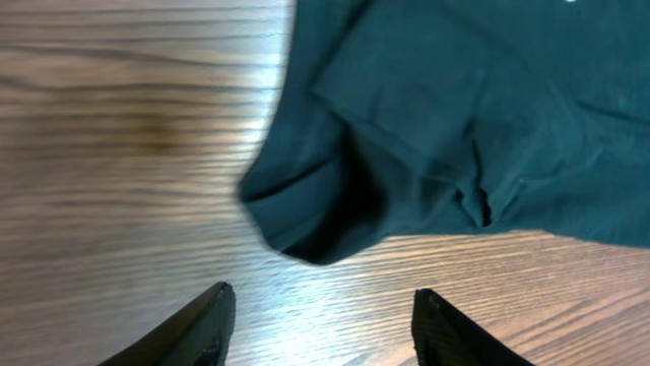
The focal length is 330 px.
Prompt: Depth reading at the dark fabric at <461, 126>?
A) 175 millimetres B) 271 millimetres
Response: A

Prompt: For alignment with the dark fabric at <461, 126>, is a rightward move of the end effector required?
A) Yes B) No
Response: A

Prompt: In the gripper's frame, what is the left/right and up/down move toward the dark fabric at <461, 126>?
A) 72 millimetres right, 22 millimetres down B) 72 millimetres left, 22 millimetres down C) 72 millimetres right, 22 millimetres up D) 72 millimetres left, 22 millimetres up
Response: C

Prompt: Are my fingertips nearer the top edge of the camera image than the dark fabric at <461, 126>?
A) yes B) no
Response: B

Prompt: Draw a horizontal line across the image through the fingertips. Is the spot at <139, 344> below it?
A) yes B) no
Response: A

